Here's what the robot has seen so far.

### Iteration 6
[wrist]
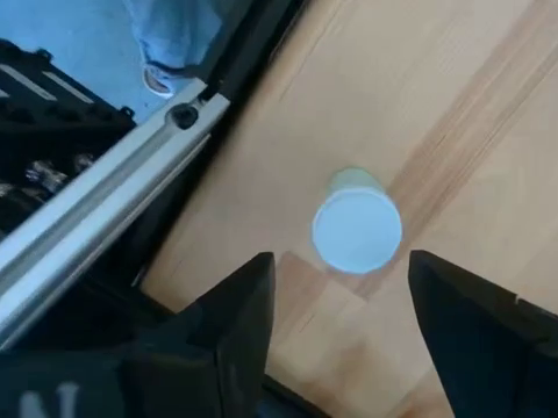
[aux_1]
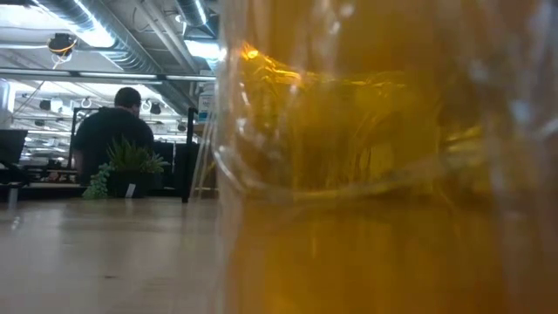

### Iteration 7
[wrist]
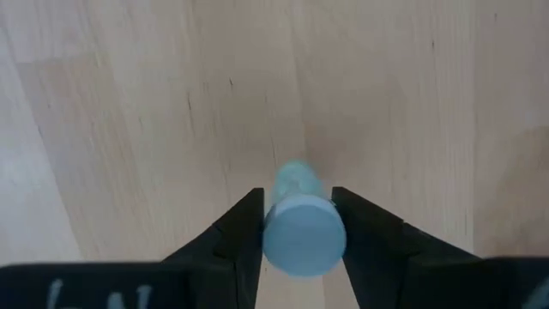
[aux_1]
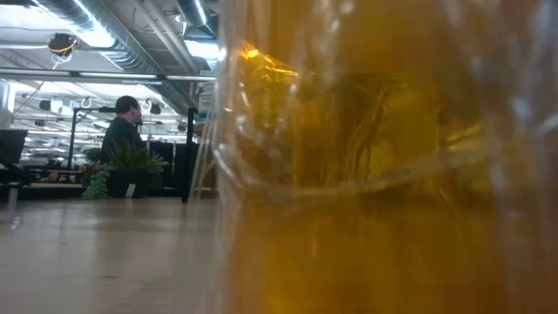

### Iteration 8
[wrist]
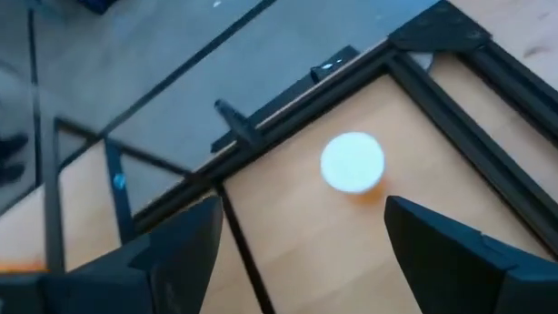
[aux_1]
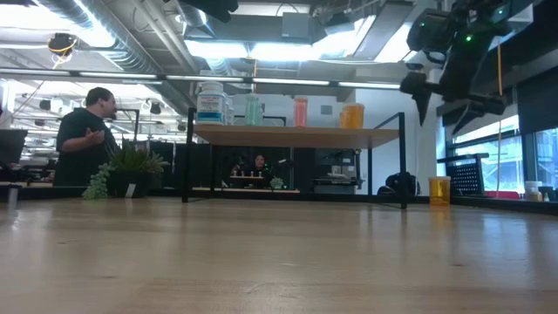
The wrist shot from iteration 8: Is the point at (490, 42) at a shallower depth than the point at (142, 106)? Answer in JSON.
{"value": true}
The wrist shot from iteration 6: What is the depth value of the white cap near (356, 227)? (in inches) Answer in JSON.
{"value_in": 4.3}
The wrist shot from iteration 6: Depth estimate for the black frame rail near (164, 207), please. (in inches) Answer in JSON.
{"value_in": 7.4}
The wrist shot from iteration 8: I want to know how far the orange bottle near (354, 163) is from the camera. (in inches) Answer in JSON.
{"value_in": 8.2}
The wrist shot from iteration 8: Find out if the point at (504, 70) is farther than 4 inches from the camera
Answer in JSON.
{"value": true}
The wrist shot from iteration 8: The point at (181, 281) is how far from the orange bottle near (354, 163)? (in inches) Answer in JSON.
{"value_in": 6.3}
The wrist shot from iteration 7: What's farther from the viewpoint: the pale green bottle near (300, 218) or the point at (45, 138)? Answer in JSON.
{"value": "point at (45, 138)"}
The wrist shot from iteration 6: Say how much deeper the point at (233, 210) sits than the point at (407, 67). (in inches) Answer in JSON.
{"value_in": 1.2}
